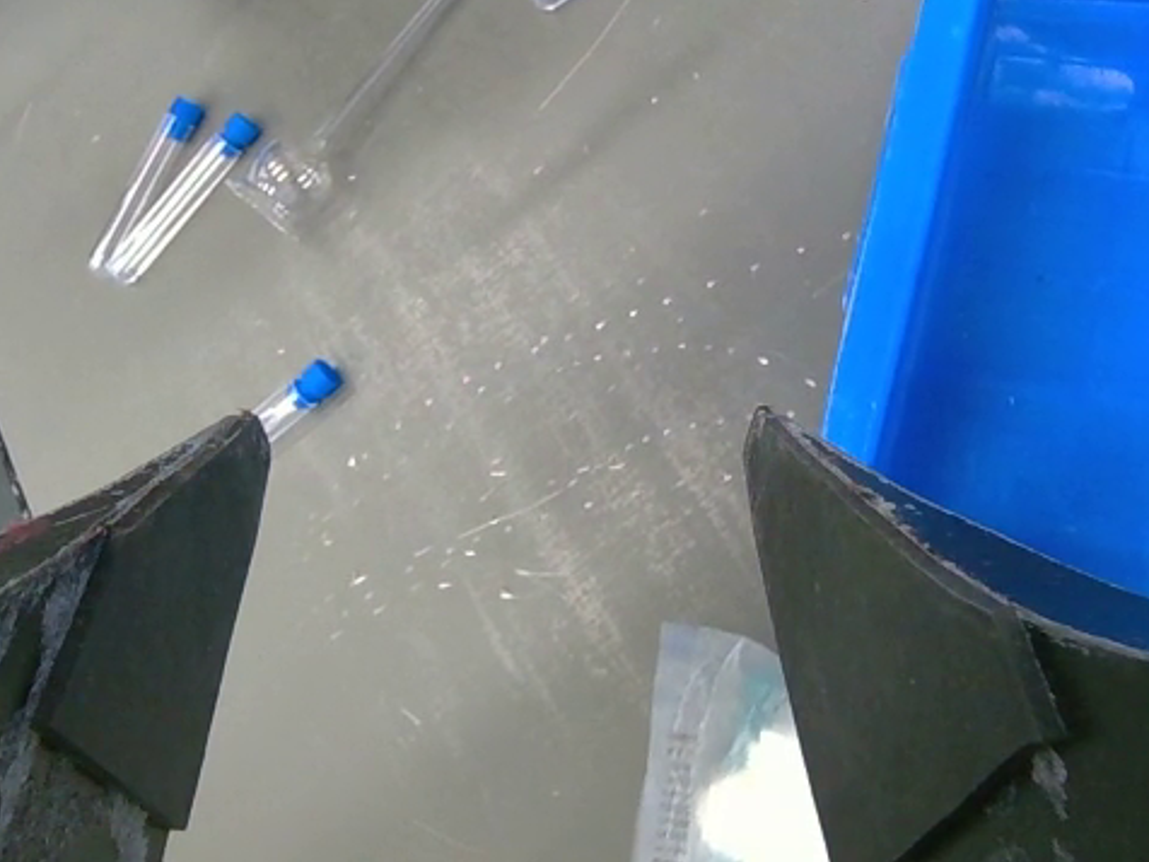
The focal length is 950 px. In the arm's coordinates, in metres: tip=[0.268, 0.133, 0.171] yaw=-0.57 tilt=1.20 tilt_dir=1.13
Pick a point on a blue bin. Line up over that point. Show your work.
Blue bin: pixel (1072, 344)
Spot straight below the gripper: (680, 527)
Error right in the picture ≈ 0.115 m
Error up in the picture ≈ 0.046 m
Picture right, in the arm's axes = (cos(yaw), sin(yaw)) = (cos(-0.57), sin(-0.57)) = (0.842, -0.540)
Picture up, in the arm's axes = (-sin(yaw), cos(yaw)) = (0.540, 0.842)
Move = error right * picture right + error up * picture up = 0.115 * (0.842, -0.540) + 0.046 * (0.540, 0.842) = (0.122, -0.023) m
Target = tip + move = (0.268, 0.133) + (0.122, -0.023) = (0.390, 0.110) m
Distance to move = sqrt(0.122^2 + (-0.023)^2) = 0.124 m
Lined up already (within 0.02 m)? 0.124 >= 0.02, so no
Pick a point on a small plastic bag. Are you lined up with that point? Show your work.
Small plastic bag: pixel (730, 819)
Spot straight below the gripper: (680, 527)
Error right in the picture ≈ 0.012 m
Error up in the picture ≈ -0.079 m
Picture right, in the arm's axes = (cos(yaw), sin(yaw)) = (cos(-0.57), sin(-0.57)) = (0.842, -0.540)
Picture up, in the arm's axes = (-sin(yaw), cos(yaw)) = (0.540, 0.842)
Move = error right * picture right + error up * picture up = 0.012 * (0.842, -0.540) + (-0.079) * (0.540, 0.842) = (-0.033, -0.073) m
Target = tip + move = (0.268, 0.133) + (-0.033, -0.073) = (0.235, 0.060) m
Distance to move = sqrt((-0.033)^2 + (-0.073)^2) = 0.080 m
Lined up (within 0.02 m)? 0.080 >= 0.02, so no
